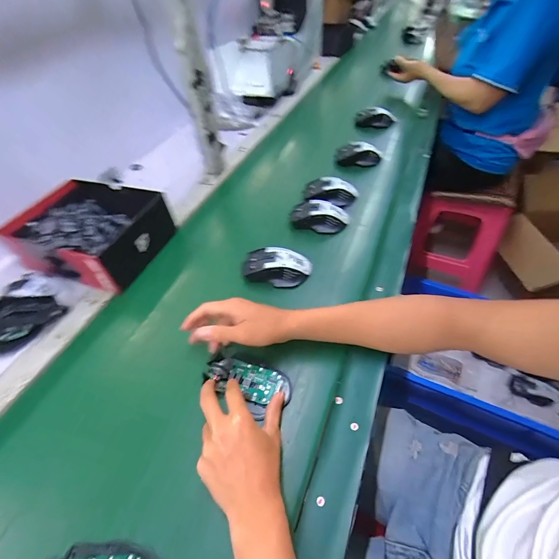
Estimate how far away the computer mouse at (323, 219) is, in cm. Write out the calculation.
Edges: (292, 211), (349, 223)
True span: about 11.5 cm
Span in the image = sqrt((349 - 292)^2 + (223 - 211)^2) = 58 px
Focal length: about 310 px
Depth = focal length * true span / span in the image = 310 * 11.5 / 58 = 61.5 cm
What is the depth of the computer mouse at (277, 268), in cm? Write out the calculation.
Edges: (244, 260), (310, 275)
True span: about 11.6 cm
Span in the image = sqrt((310 - 244)^2 + (275 - 260)^2) = 68 px
Depth = focal length * true span / span in the image = 310 * 11.6 / 68 = 52.9 cm
